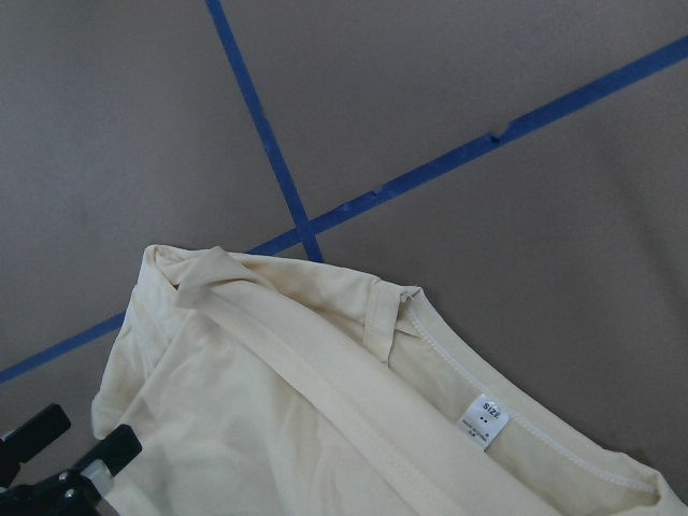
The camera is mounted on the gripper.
Quick one: depth of the spot at column 175, row 341 (cm)?
=> 34.1 cm
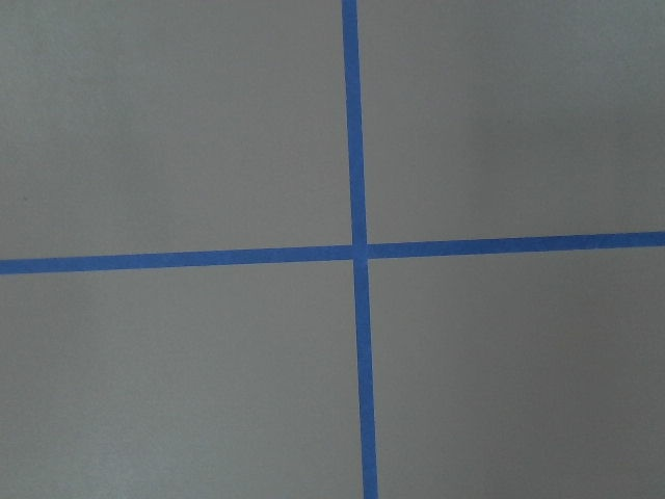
Quick one: depth of the spot at column 609, row 212 (cm)?
=> 32.4 cm
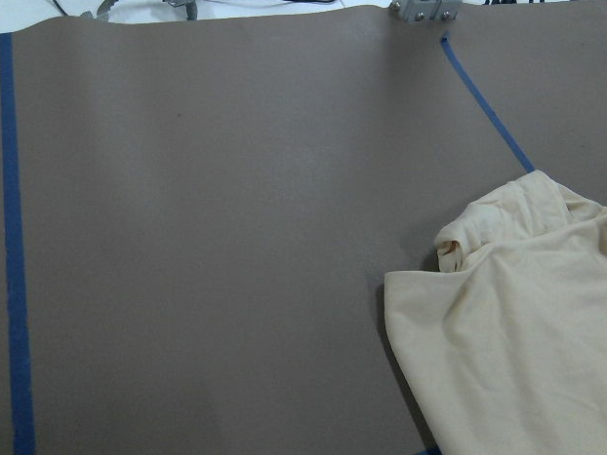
Quick one: depth of the spot at column 285, row 273 (cm)?
=> 30.1 cm
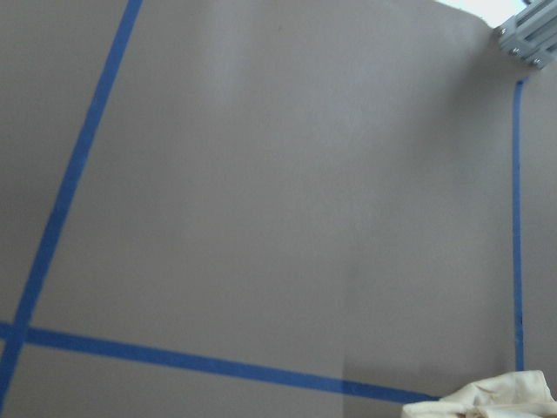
Quick one: depth of the spot at column 325, row 118 (cm)?
=> 36.0 cm
